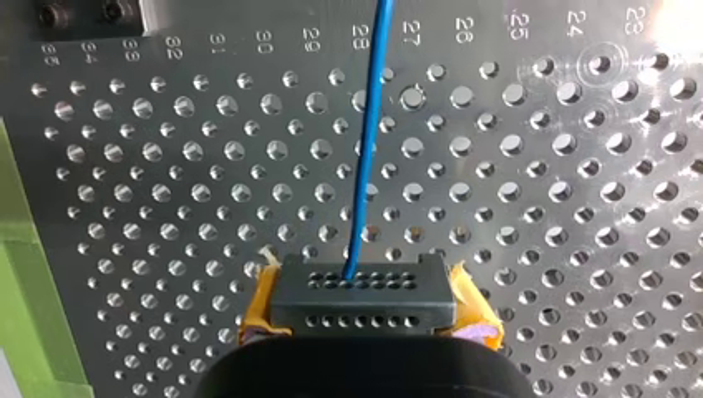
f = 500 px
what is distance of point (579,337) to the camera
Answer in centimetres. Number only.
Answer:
23.1
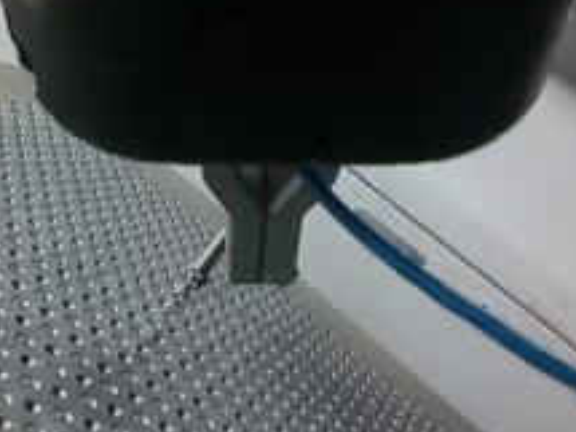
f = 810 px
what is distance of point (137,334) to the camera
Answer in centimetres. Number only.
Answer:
43.0
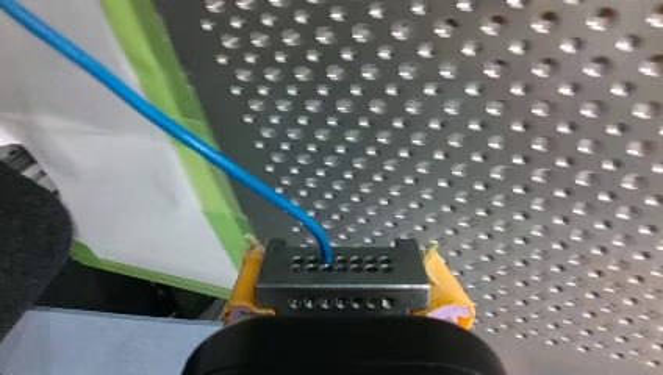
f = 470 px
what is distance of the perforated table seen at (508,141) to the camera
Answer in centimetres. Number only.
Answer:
23.6
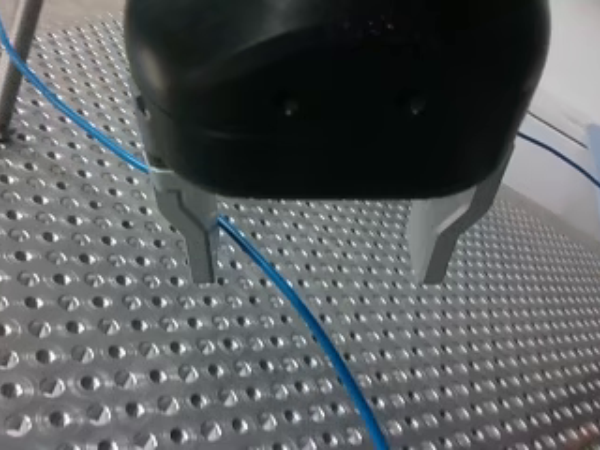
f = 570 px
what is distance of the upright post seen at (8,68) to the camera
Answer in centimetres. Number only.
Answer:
28.6
